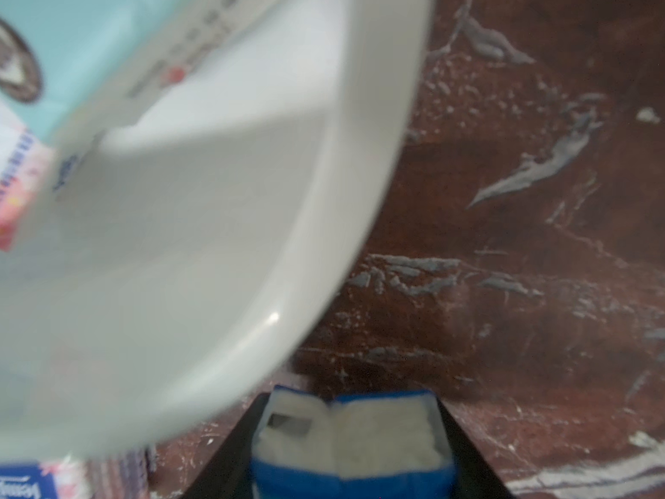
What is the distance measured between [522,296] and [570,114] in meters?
0.050

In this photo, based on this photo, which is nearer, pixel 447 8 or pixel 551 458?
pixel 447 8

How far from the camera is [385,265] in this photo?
94 millimetres

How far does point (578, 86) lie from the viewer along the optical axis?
72mm

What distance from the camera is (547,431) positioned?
101 mm

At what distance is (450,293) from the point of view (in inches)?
3.65

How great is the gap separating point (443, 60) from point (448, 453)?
9.3 cm

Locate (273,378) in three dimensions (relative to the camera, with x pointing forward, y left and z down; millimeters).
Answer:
(112, 22, 46)

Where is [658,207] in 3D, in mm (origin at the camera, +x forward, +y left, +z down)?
(77, -92, -11)

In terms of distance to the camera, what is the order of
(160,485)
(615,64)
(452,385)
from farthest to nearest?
(160,485) > (452,385) > (615,64)

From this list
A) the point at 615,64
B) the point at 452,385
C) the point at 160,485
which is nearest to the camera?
the point at 615,64

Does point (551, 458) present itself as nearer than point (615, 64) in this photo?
No

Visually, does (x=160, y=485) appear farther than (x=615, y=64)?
Yes

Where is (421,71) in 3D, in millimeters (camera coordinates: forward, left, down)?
(77, -25, -46)

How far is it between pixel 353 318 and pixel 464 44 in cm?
8.2

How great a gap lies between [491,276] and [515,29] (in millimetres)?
63

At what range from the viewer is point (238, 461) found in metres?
0.068

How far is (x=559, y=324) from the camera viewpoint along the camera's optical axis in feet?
0.295

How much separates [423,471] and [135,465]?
12.3 centimetres

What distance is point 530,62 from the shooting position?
0.073 metres

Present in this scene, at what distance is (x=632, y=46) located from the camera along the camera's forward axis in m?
0.068

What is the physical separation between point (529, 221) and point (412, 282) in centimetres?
3.8

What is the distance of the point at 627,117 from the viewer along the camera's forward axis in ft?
0.237
